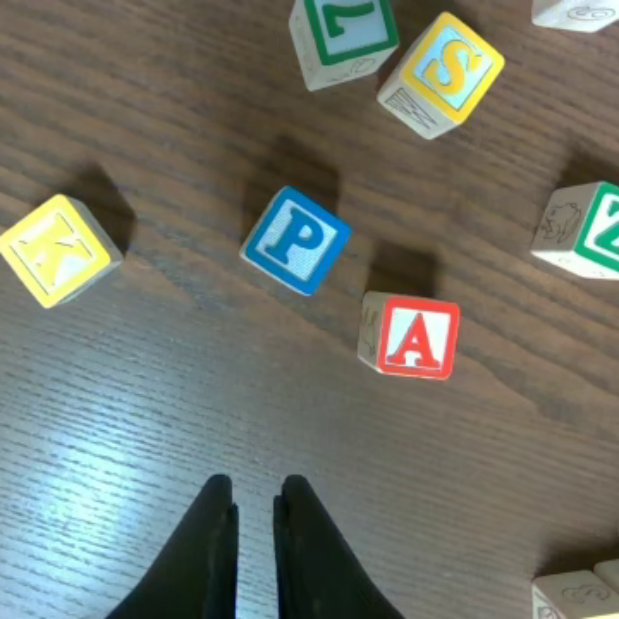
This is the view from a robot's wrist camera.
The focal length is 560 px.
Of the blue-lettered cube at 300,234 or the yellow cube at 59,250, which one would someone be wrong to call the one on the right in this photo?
the yellow cube
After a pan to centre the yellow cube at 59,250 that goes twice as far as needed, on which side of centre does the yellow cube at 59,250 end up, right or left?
right
